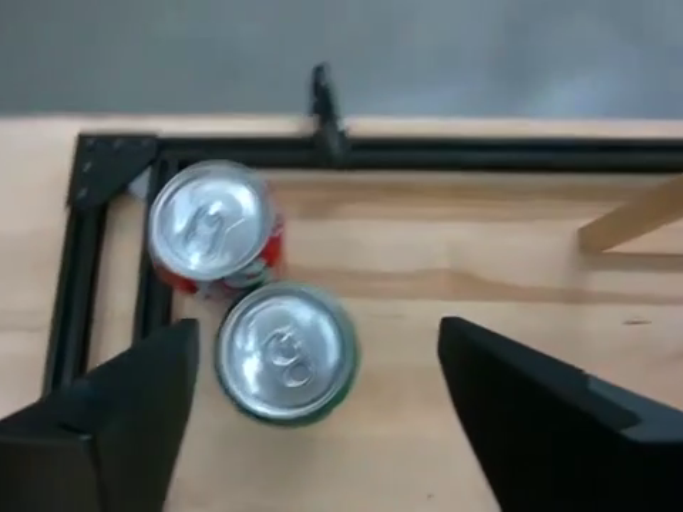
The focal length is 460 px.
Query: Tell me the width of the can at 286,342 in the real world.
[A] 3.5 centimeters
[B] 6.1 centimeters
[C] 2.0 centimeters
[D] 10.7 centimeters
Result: [B]
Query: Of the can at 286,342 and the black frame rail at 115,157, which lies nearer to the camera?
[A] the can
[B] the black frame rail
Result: [A]
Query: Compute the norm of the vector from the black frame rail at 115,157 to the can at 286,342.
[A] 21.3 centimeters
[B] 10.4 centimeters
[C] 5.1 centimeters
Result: [A]
